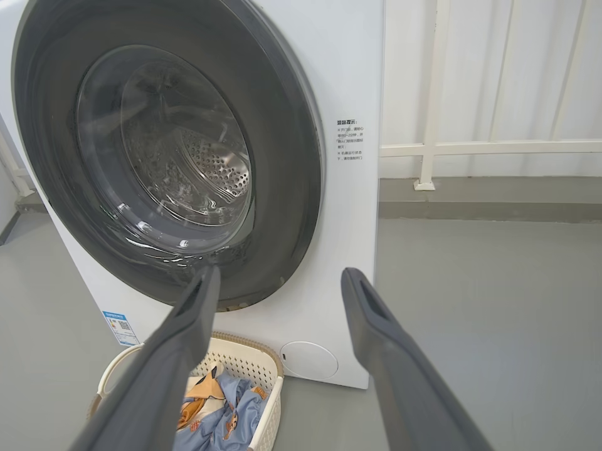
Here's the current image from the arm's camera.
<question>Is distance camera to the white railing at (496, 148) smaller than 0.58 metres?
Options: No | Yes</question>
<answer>No</answer>
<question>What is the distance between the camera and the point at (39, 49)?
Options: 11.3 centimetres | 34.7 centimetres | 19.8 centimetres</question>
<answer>34.7 centimetres</answer>
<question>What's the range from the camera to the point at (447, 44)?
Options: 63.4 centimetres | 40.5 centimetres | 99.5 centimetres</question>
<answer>99.5 centimetres</answer>
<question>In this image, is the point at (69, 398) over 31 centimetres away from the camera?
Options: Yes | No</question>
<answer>Yes</answer>
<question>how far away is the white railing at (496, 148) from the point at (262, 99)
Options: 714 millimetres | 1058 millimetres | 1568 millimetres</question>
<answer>1058 millimetres</answer>
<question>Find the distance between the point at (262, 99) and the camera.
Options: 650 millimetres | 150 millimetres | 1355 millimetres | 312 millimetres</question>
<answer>312 millimetres</answer>
